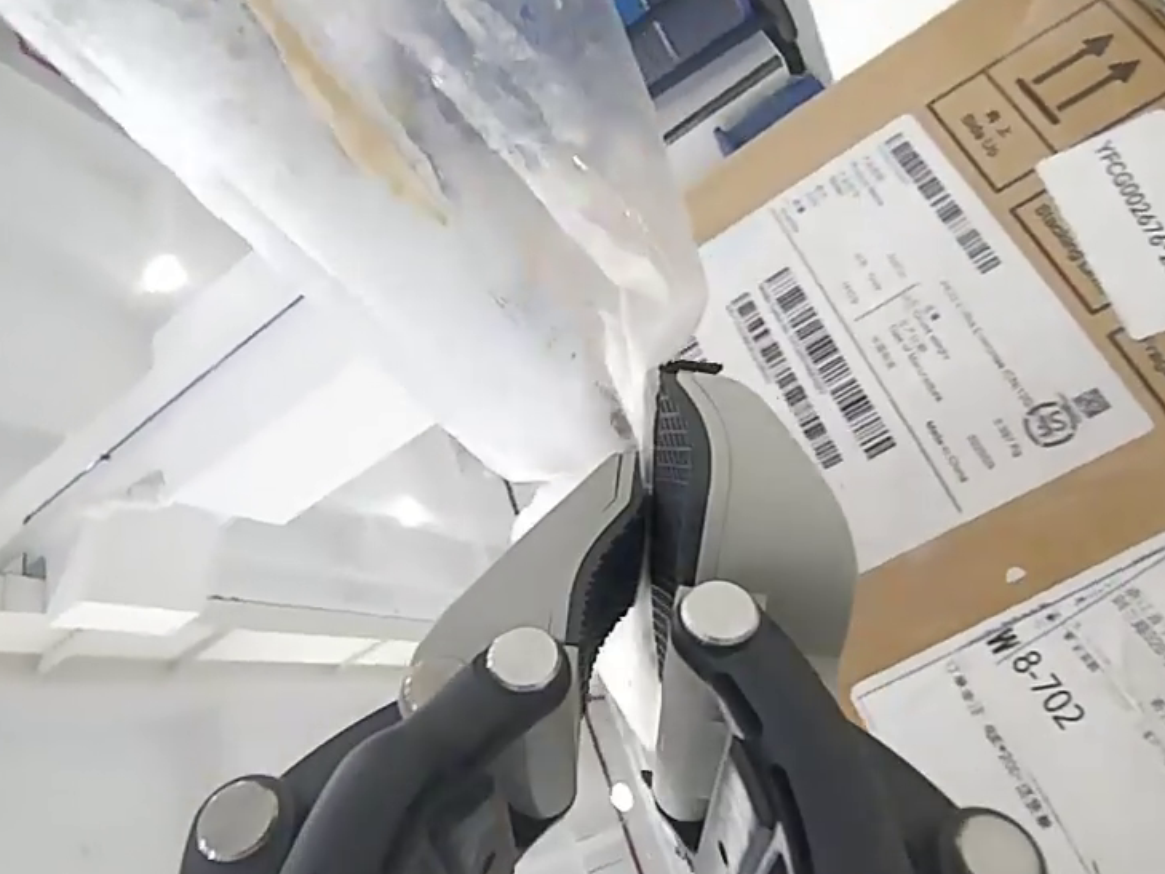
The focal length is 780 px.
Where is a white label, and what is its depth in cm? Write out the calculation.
Position in the image: (876, 301)
Edges: (785, 194), (1012, 499)
Span in the image = sqrt((1012 - 785)^2 + (499 - 194)^2) = 380 px
True span: about 9.6 cm
Depth = focal length * true span / span in the image = 780 * 9.6 / 380 = 19.7 cm
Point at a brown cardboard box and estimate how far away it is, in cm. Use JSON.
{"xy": [1061, 50], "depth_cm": 18.8}
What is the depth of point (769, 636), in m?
0.086
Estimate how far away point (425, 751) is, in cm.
7.4
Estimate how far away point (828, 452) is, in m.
0.192
